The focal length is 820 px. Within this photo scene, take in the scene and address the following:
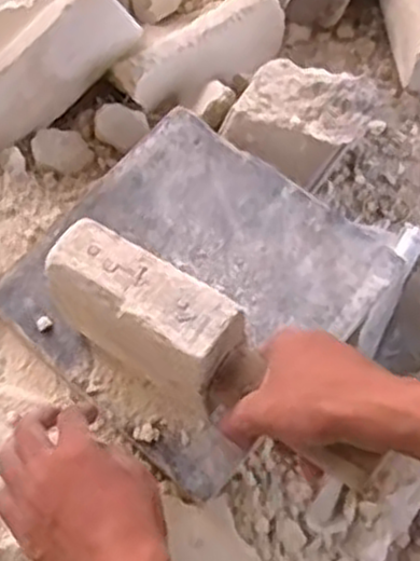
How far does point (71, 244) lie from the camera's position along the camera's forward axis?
1.835 feet

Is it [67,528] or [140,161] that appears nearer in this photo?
[67,528]

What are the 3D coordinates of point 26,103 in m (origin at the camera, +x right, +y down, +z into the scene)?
(-0.170, -0.164, 0.734)

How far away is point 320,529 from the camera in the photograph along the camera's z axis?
646 millimetres

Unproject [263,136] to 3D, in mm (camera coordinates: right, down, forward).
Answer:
(47, -128, 718)

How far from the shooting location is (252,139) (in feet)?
2.375

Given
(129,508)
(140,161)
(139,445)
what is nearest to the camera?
(129,508)

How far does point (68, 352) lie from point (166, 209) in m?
0.146

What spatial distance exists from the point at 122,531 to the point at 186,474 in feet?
0.418

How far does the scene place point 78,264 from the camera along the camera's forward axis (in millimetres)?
551

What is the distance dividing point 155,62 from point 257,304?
0.247 m

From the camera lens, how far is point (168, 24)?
81.2 centimetres

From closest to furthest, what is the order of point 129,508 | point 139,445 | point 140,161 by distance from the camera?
point 129,508 < point 139,445 < point 140,161

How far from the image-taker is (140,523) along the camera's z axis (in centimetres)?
48.9

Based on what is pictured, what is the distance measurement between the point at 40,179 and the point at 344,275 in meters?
0.292

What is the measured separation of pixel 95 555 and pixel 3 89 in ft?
1.343

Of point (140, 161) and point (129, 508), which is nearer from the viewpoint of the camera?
point (129, 508)

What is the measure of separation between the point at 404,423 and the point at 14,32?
49.3 cm

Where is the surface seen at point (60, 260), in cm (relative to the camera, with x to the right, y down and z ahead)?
(-10.2, -1.4, 55.6)

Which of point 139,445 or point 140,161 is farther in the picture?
point 140,161

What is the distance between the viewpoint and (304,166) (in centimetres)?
71.6

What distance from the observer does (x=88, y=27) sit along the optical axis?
0.719 meters

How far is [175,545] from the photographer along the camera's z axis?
59.8cm
